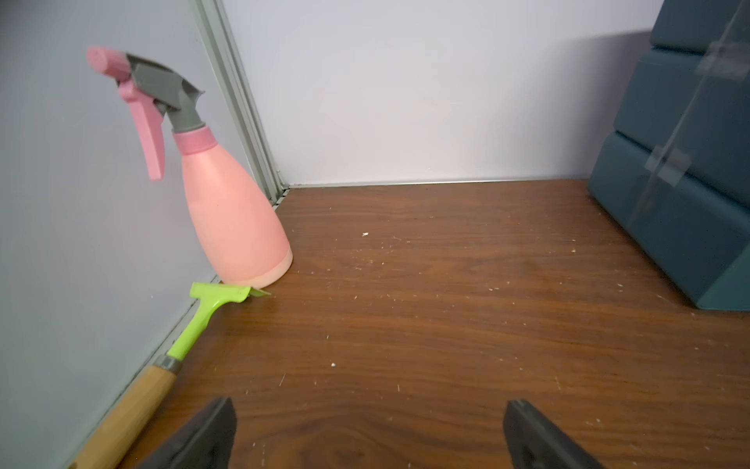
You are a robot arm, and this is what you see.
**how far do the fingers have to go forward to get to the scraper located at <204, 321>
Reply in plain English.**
To be level with the scraper located at <204, 321>, the gripper must still advance 12.3 cm.

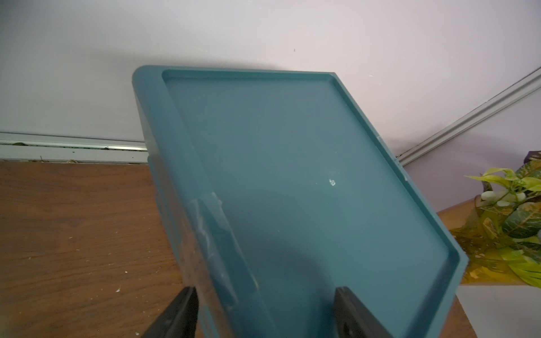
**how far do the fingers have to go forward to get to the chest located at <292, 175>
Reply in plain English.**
To be level with the chest located at <292, 175>, the gripper must still advance 5.1 cm.

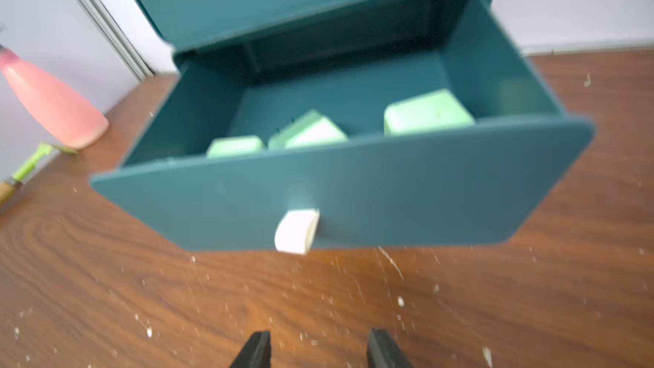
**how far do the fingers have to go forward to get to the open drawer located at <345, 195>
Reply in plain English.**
To be level with the open drawer located at <345, 195>, the gripper must still advance 2.6 cm.

